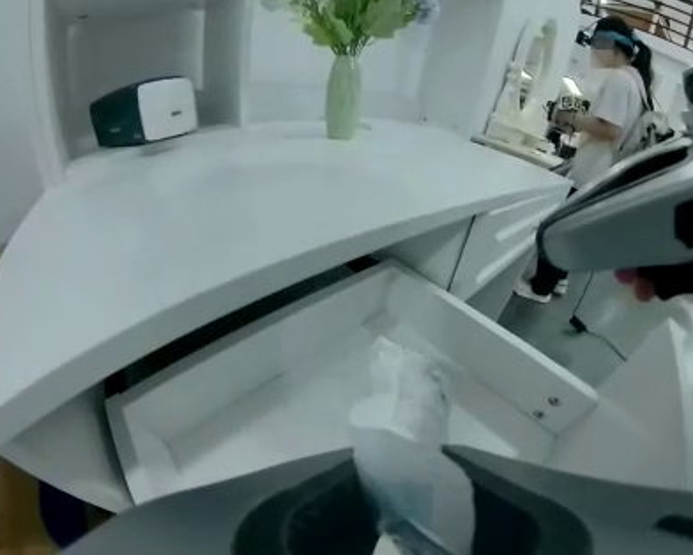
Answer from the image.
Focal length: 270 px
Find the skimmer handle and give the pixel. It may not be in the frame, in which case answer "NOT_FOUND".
NOT_FOUND
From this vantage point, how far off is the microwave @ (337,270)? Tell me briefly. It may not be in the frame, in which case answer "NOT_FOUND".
NOT_FOUND
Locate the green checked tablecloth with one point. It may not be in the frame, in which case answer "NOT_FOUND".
NOT_FOUND
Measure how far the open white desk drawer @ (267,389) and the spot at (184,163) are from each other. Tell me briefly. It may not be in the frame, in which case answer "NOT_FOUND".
Close to 0.258m.
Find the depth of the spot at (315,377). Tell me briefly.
Roughly 0.297m from the viewpoint.
